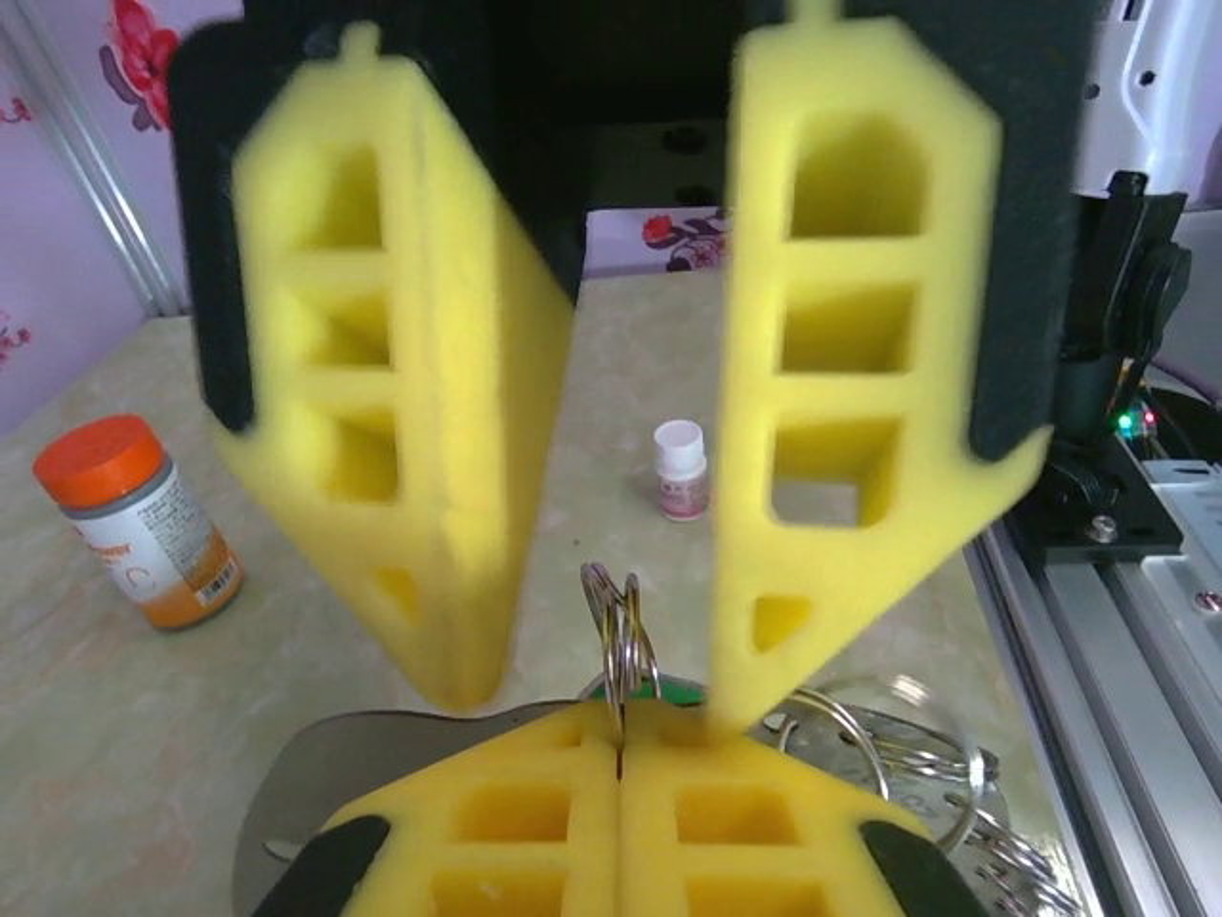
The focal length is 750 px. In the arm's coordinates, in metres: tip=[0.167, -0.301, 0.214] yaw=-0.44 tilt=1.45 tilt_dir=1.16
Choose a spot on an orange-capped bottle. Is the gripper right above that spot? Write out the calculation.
Orange-capped bottle: at (140, 522)
Where the gripper would land: below the picture
Error right in the picture ≈ -0.258 m
Error up in the picture ≈ 0.207 m
Picture right, in the arm's axes = (cos(yaw), sin(yaw)) = (cos(-0.44), sin(-0.44)) = (0.905, -0.426)
Picture up, in the arm's axes = (-sin(yaw), cos(yaw)) = (0.426, 0.905)
Move = error right × picture right + error up × picture up = -0.258 × (0.905, -0.426) + 0.207 × (0.426, 0.905) = (-0.145, 0.297) m
Target = tip + move = (0.167, -0.301) + (-0.145, 0.297) = (0.022, -0.004) m
Distance to move = √((-0.145)² + 0.297²) = 0.331 m
Lined up (within 0.02 m)? 0.331 ≥ 0.02, so no
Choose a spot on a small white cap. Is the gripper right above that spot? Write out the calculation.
Small white cap: at (678, 469)
Where the gripper would land: below the picture
Error right in the picture ≈ 0.001 m
Error up in the picture ≈ 0.256 m
Picture right, in the arm's axes = (cos(yaw), sin(yaw)) = (cos(-0.44), sin(-0.44)) = (0.905, -0.426)
Picture up, in the arm's axes = (-sin(yaw), cos(yaw)) = (0.426, 0.905)
Move = error right × picture right + error up × picture up = 0.001 × (0.905, -0.426) + 0.256 × (0.426, 0.905) = (0.110, 0.231) m
Target = tip + move = (0.167, -0.301) + (0.110, 0.231) = (0.277, -0.070) m
Distance to move = √(0.110² + 0.231²) = 0.256 m
Lined up (within 0.02 m)? 0.256 ≥ 0.02, so no
